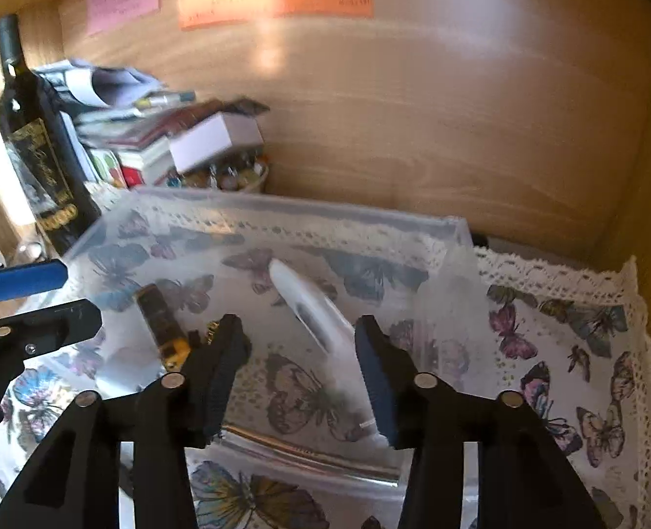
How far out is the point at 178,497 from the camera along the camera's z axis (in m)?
0.041

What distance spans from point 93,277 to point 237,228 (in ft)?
0.504

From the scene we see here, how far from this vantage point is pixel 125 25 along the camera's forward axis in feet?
0.735

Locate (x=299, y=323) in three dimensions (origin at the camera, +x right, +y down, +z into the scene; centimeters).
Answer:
(-1.9, 4.2, 21.4)

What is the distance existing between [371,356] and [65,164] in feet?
1.060

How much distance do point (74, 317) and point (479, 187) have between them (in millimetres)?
346

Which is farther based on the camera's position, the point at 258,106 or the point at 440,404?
the point at 258,106

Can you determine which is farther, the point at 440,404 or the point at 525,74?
the point at 525,74

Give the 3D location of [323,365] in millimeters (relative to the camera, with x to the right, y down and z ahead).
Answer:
(0, 66, 190)

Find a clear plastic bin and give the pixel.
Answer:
(451,230)

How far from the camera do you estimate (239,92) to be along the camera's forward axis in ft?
0.913

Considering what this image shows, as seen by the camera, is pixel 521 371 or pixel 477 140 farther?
pixel 477 140

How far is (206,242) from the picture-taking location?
10.71 inches

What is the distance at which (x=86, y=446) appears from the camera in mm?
45

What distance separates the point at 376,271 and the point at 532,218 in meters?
0.204

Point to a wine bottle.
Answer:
[41, 161]

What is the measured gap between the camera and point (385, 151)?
0.289 metres

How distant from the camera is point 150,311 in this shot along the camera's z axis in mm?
197

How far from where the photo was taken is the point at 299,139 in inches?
11.95
